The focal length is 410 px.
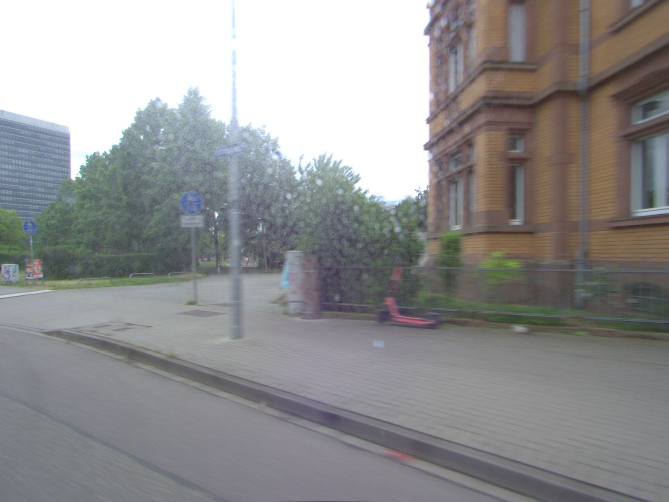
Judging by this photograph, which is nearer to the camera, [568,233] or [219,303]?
[568,233]

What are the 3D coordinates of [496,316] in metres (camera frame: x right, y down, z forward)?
(2.82, 1.10, 7.22)

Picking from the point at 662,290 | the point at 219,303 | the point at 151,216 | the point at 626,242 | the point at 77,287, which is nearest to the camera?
the point at 662,290

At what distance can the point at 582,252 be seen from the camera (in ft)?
29.4

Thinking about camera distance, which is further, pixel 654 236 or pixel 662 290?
pixel 654 236

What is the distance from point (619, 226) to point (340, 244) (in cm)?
541

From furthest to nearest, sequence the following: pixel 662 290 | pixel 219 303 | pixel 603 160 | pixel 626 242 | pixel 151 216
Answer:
pixel 151 216 > pixel 219 303 > pixel 603 160 > pixel 626 242 > pixel 662 290

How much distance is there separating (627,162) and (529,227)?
231 centimetres

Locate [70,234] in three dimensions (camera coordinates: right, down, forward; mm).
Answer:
(-36359, -2217, 55425)

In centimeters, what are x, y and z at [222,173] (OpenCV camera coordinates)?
(-743, -492, 2698)

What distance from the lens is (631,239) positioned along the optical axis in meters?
7.98

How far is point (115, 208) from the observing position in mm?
28891

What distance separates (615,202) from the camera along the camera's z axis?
831 cm

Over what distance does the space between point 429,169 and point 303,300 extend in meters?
7.18

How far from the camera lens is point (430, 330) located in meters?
7.06

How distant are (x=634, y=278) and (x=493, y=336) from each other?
3.40 m

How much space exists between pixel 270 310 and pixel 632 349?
705 centimetres

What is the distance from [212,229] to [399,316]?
126ft

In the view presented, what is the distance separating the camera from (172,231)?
84.7 feet

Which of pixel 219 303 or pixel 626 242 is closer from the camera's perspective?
pixel 626 242

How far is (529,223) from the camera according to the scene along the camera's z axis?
9969 mm

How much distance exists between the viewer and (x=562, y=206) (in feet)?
29.8

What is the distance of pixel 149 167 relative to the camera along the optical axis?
1140 inches
